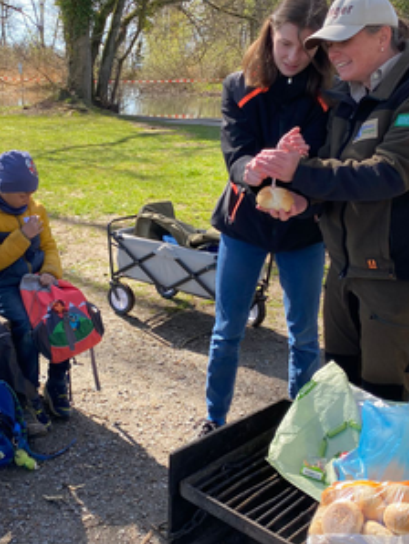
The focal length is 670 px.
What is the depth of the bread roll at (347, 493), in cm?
200.2
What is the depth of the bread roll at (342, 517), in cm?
191.8
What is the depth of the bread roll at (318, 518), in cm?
196.0
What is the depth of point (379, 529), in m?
1.860
